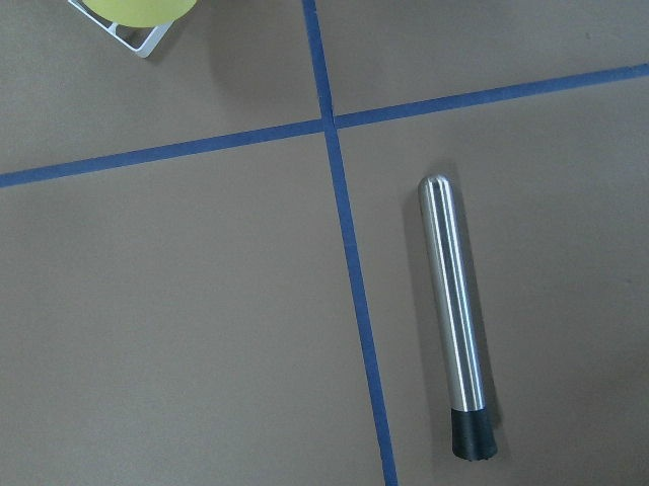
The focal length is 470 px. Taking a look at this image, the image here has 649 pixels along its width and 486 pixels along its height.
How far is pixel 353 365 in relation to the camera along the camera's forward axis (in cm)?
36.1

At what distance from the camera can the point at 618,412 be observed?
36.5 cm

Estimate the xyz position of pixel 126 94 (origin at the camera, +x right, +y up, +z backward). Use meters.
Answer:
(-0.149, 0.113, -0.352)

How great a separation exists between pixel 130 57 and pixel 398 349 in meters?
0.30

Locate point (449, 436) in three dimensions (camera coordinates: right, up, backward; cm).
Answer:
(9.6, -14.8, -36.4)

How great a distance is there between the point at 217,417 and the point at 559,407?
263 mm

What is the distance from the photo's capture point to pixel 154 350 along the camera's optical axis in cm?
35.9

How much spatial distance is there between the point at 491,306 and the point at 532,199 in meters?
0.09

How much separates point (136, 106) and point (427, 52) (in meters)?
0.22

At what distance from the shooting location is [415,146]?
0.36 metres

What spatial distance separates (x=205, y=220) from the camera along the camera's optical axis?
1.169 feet

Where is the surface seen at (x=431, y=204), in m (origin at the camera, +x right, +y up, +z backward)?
(0.077, 0.030, -0.343)

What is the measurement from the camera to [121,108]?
35.3cm

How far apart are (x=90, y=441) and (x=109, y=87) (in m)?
0.27

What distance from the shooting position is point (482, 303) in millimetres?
361

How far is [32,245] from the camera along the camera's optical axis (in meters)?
0.35

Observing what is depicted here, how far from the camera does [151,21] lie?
0.27 meters

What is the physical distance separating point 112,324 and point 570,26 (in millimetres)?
414
